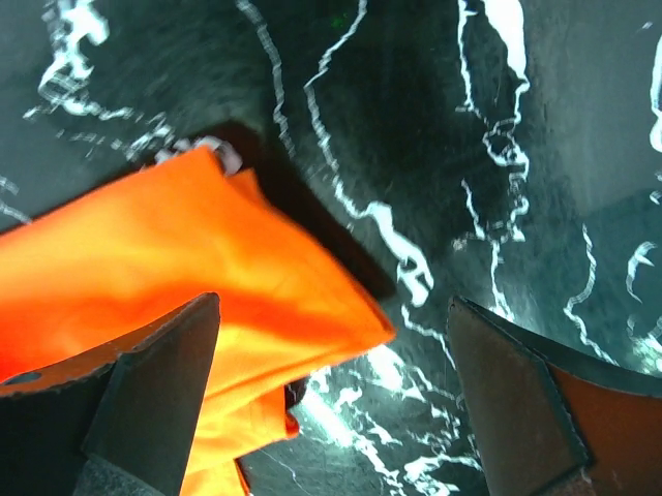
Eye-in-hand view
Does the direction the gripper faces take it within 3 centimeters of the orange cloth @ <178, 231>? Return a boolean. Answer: False
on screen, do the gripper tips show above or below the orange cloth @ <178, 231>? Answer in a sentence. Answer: The gripper tips appear below the orange cloth @ <178, 231> in the image.
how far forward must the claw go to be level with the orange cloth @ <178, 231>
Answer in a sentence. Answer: In the pointing direction, the distance still to close between the jaws and the orange cloth @ <178, 231> is 1.8 centimeters.
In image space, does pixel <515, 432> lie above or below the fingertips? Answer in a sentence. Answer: In the picture, pixel <515, 432> is below the fingertips.
